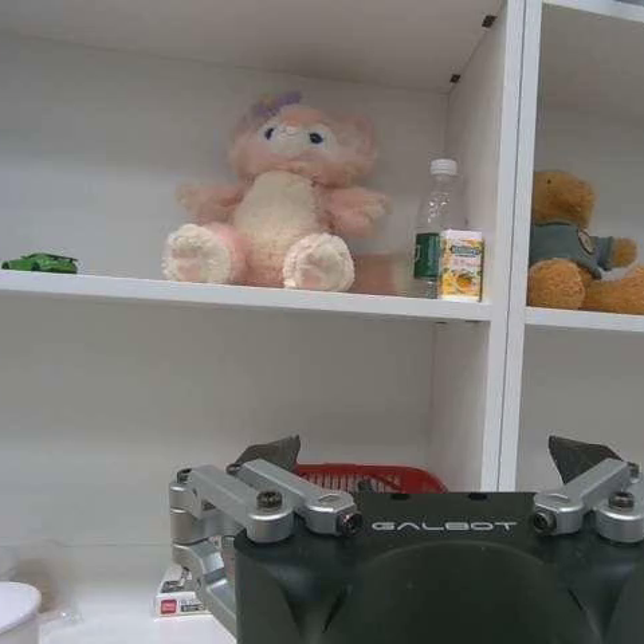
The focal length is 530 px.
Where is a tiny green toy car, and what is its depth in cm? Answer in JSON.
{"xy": [44, 262], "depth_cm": 52.4}
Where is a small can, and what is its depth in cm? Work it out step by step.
Pixel: (462, 247)
Opposite edges: (440, 265), (482, 266)
Apparent span = sqrt((482 - 440)**2 + (266 - 265)**2) = 42 px
True span ~ 4.6 cm
Depth = focal length * true span / apparent span = 530 * 4.6 / 42 = 58.0 cm
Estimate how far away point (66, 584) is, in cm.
58.3
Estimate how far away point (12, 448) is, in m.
0.682
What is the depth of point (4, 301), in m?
0.680
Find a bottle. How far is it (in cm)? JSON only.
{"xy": [440, 213], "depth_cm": 63.6}
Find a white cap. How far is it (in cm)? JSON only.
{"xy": [440, 167], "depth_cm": 64.3}
